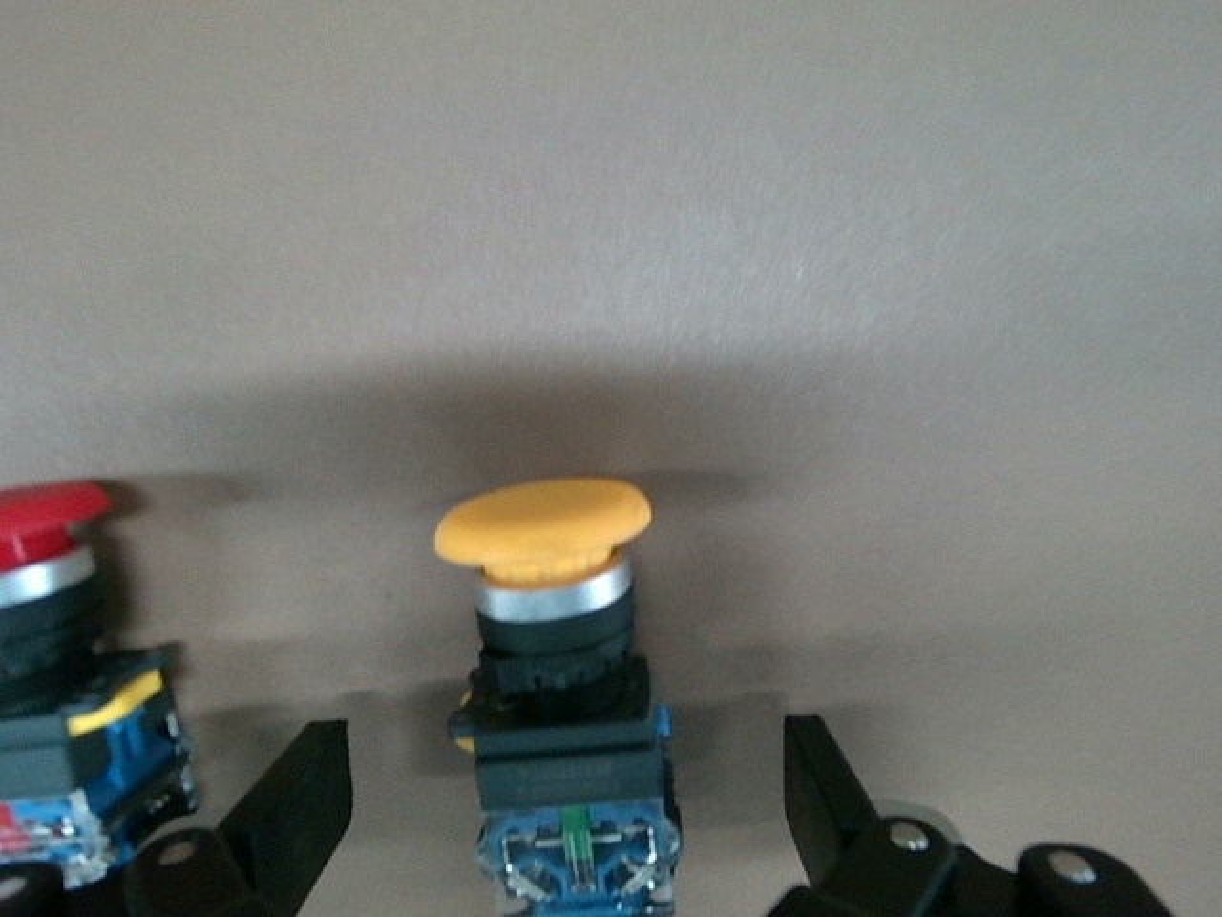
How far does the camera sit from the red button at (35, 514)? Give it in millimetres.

Roughly 132 mm.

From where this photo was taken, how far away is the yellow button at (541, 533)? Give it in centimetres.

Roughly 12.8 cm from the viewpoint.

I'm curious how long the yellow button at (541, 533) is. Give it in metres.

I make the yellow button at (541, 533) about 0.038 m.

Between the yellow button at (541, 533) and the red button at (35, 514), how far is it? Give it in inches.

~3.6 in

